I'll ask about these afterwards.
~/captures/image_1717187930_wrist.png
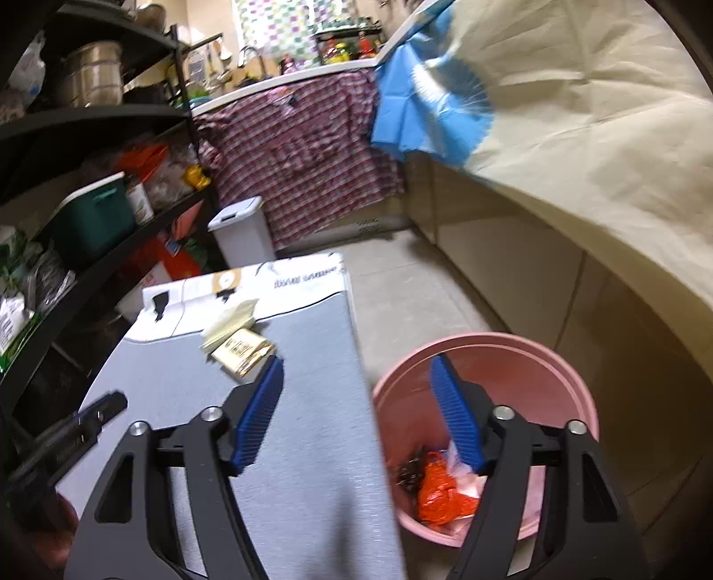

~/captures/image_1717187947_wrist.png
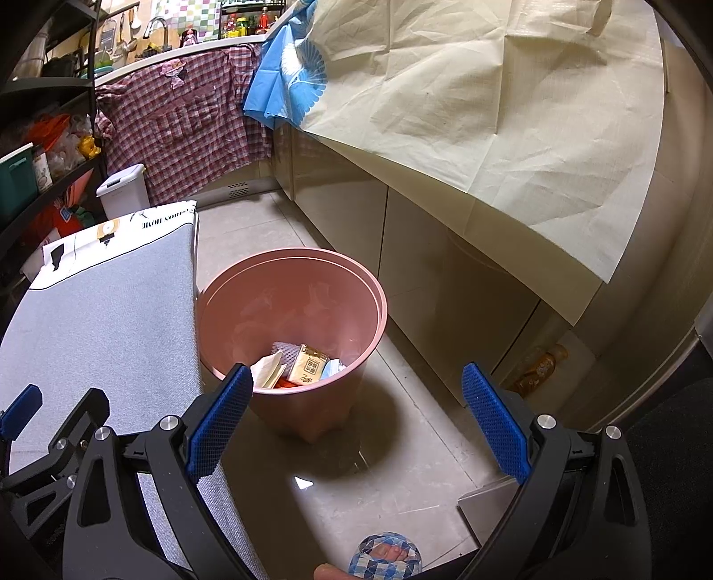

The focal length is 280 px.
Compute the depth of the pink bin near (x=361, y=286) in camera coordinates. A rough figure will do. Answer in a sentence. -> The depth is 0.39 metres.
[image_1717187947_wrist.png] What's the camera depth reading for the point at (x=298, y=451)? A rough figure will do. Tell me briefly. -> Somewhere near 0.43 metres.
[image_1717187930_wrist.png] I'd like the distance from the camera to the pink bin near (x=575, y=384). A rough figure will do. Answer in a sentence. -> Its depth is about 0.22 metres.
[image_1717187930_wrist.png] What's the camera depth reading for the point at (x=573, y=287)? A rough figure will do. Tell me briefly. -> 0.30 metres, roughly.
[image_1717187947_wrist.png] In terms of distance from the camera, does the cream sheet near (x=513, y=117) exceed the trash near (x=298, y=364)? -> No.
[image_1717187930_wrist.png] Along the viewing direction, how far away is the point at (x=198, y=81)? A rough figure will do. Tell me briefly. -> Looks like 1.06 metres.
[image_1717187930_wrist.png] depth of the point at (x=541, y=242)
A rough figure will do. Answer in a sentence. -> It's about 0.36 metres away.
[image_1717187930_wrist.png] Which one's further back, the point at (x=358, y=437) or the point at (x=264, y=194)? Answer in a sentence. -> The point at (x=264, y=194) is further away.
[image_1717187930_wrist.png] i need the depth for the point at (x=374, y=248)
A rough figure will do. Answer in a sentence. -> Its depth is about 1.20 metres.
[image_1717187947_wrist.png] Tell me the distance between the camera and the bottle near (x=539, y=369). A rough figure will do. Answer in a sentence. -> It's roughly 0.50 metres from the lens.
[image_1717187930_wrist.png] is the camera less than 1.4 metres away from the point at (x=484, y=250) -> Yes.
